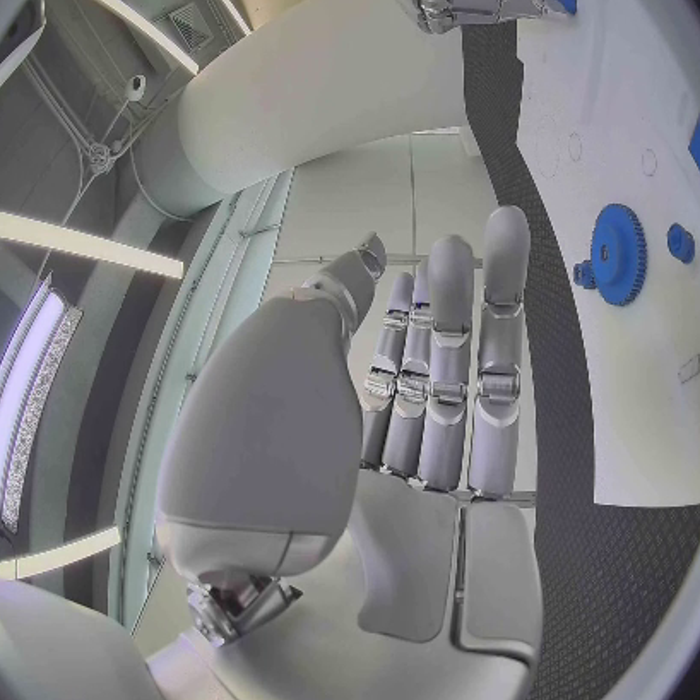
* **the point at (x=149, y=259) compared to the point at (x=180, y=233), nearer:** the point at (x=149, y=259)
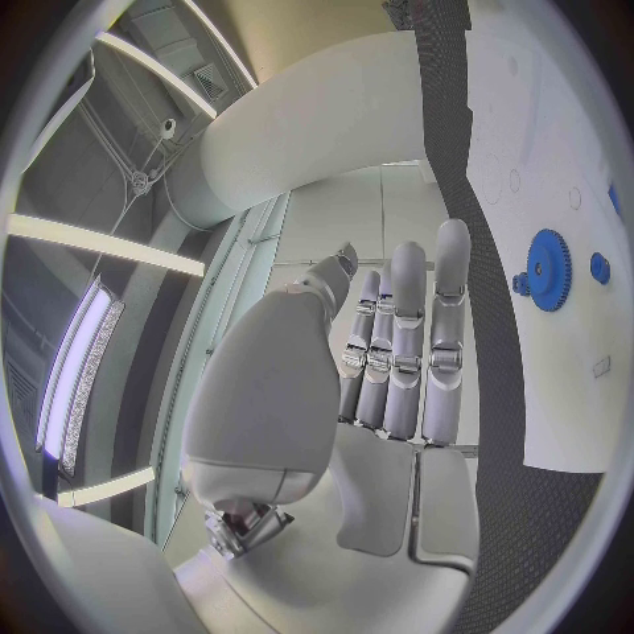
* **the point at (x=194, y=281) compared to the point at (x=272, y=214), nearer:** the point at (x=194, y=281)
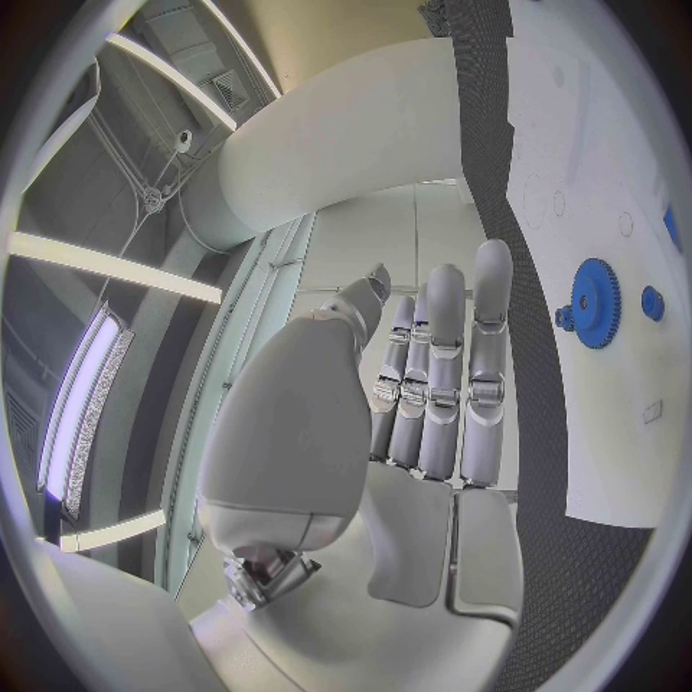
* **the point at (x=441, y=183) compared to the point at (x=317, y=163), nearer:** the point at (x=317, y=163)
